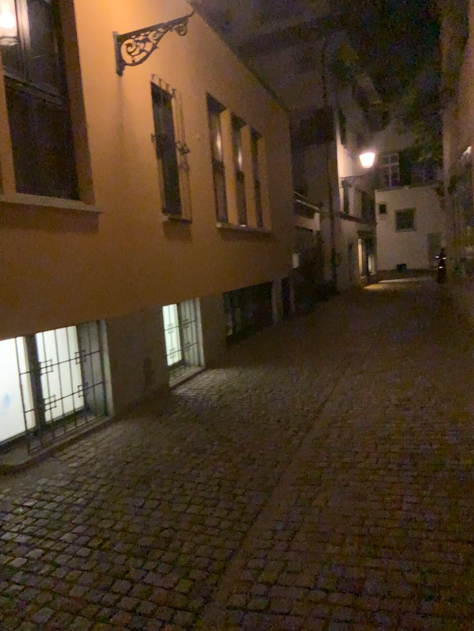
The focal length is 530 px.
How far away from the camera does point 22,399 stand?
439cm

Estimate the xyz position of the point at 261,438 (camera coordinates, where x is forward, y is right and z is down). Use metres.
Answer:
(4.54, 0.22, 1.12)

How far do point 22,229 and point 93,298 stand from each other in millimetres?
1019

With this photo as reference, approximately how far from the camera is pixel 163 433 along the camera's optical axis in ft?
15.8

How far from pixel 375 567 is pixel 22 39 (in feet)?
14.3

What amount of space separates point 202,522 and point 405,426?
6.82 ft

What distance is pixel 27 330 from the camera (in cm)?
425

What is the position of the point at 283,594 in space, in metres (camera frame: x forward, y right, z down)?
(2.47, 0.23, 1.34)

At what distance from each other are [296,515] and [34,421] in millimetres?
2495

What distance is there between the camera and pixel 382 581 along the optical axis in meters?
2.45

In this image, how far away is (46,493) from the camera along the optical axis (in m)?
3.61

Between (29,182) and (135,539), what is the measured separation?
2.81 meters

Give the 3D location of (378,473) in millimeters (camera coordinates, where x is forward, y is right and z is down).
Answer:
(3611, 971, 1129)

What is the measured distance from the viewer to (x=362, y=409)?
5.00m

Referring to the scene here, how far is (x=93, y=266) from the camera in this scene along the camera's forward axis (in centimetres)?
495

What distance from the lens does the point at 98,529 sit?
312 centimetres

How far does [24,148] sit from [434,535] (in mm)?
3897

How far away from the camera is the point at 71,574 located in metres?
2.69
